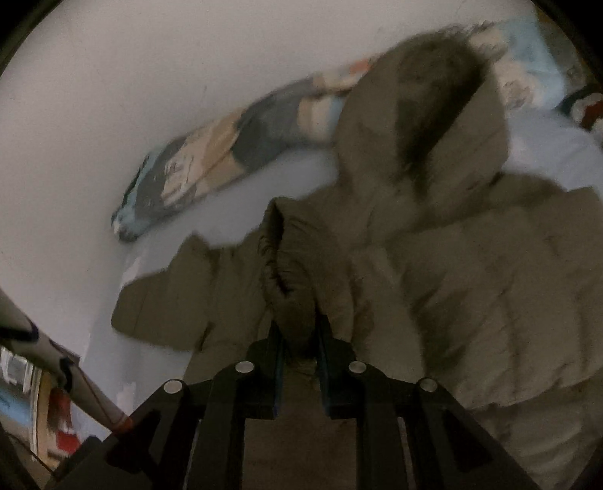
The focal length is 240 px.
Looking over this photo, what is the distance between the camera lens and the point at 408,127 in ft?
0.867

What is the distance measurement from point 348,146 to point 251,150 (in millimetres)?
309

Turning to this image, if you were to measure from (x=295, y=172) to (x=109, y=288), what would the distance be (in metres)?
0.721

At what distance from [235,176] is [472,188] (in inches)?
20.01

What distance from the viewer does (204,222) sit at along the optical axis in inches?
20.16

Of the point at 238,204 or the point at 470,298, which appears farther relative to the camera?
the point at 238,204

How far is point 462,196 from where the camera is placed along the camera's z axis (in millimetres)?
226

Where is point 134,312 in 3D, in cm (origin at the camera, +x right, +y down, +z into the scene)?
(-34.6, 13.6, 38.0)

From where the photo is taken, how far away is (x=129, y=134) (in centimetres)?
77.6

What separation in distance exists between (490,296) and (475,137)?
7.98 inches

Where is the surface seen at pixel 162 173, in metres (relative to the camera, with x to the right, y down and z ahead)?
(-0.446, -0.237, 0.634)

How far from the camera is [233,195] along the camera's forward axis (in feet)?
1.723

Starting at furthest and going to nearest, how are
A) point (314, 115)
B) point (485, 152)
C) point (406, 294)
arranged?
point (314, 115) > point (485, 152) > point (406, 294)

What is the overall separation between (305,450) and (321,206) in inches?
10.72

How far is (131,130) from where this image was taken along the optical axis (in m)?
0.787

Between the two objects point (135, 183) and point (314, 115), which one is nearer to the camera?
point (314, 115)

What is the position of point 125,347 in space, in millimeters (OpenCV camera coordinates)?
(-379, 213, 359)

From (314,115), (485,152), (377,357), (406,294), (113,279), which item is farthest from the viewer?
(113,279)

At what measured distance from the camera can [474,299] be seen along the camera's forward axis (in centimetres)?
13.2

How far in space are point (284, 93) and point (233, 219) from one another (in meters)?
0.310

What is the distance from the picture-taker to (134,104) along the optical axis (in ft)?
2.523

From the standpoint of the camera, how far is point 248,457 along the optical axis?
131mm

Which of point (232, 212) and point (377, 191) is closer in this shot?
point (377, 191)
